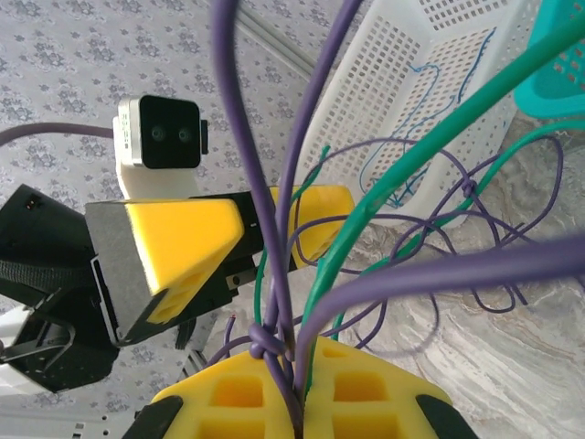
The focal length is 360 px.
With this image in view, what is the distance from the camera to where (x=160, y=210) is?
12.7 centimetres

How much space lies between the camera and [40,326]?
26.2 cm

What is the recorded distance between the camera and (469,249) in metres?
0.35

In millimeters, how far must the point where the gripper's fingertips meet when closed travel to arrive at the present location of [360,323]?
347

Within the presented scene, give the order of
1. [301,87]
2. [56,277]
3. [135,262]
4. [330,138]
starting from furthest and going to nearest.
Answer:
[301,87], [330,138], [56,277], [135,262]

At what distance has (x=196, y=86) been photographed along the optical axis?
769 mm

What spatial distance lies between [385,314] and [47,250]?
0.32m

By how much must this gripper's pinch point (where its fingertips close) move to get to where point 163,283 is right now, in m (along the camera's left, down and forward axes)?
(0.046, -0.014, 0.029)

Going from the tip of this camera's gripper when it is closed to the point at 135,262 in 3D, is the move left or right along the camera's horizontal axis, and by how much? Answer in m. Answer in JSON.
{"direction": "left", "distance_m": 0.058}

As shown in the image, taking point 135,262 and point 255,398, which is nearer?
point 255,398

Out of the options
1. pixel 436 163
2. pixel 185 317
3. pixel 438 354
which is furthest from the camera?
pixel 438 354

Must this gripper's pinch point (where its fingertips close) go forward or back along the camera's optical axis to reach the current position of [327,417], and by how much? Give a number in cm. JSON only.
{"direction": "back", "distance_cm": 3.6}

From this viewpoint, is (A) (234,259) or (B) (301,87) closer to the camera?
(A) (234,259)

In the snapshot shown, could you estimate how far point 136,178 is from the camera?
207 millimetres

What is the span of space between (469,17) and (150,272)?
20.67 inches

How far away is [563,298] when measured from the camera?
26.6cm

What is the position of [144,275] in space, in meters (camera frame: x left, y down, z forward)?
(0.053, 0.020, 0.126)

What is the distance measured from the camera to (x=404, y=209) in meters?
0.29

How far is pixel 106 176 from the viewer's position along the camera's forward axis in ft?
2.28

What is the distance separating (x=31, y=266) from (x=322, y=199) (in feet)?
0.59

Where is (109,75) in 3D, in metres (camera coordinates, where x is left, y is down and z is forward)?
(0.359, -0.281, 0.688)

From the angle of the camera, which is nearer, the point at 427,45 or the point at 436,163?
the point at 436,163

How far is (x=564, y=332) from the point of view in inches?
10.11

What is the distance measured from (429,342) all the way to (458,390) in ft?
0.16

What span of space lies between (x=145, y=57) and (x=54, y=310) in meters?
0.63

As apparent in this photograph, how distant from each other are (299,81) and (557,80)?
709 millimetres

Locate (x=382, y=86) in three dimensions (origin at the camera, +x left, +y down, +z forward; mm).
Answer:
(-131, -197, 524)
